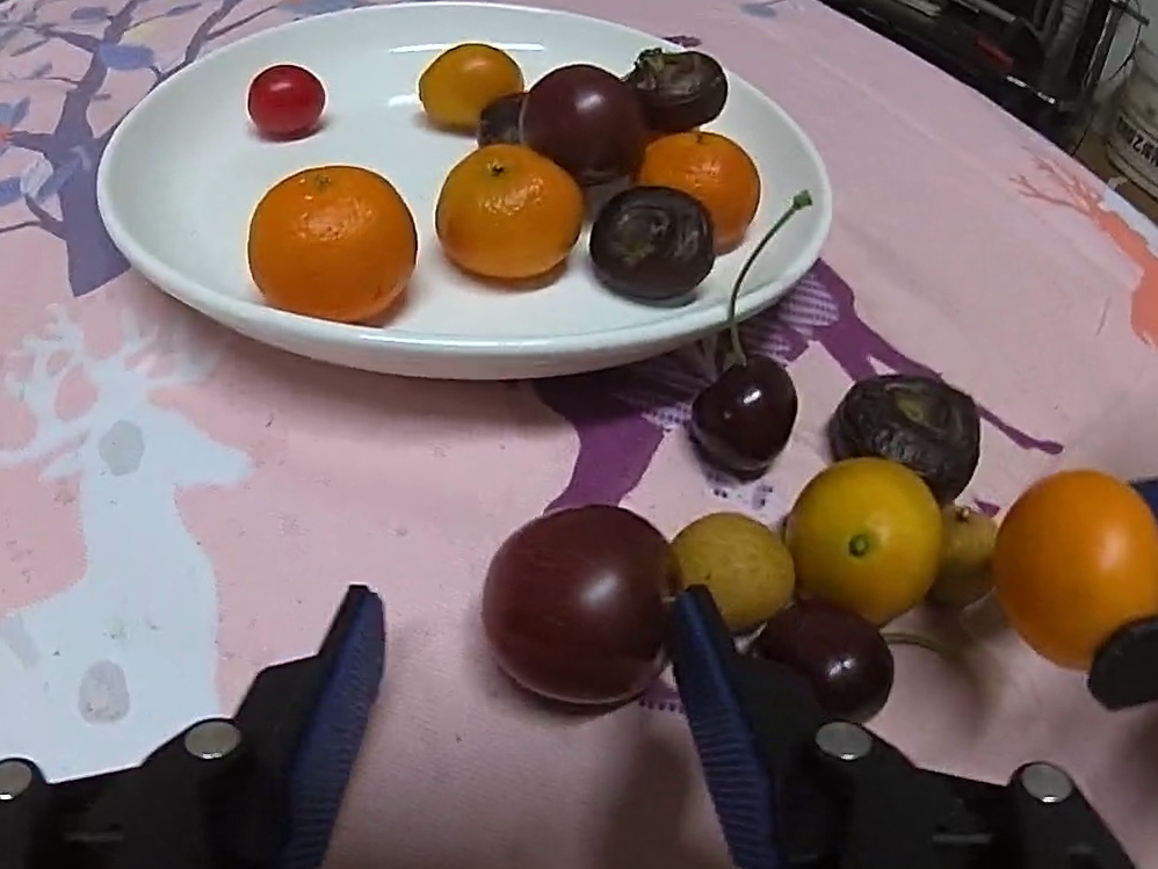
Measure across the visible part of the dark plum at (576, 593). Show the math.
True span ≈ 3.5 cm
Endpoints: (566, 703), (585, 506)
Span in the image = sqrt((585 - 566)^2 + (703 - 506)^2) = 198 px
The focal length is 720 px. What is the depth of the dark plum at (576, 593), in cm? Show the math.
Depth = focal length * true span / span in the image = 720 * 3.5 / 198 = 12.7 cm
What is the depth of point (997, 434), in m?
0.20
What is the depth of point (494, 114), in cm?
24.1
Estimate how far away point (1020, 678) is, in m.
0.14
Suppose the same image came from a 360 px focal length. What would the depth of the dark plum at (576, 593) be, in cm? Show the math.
Depth = focal length * true span / span in the image = 360 * 3.5 / 198 = 6.4 cm
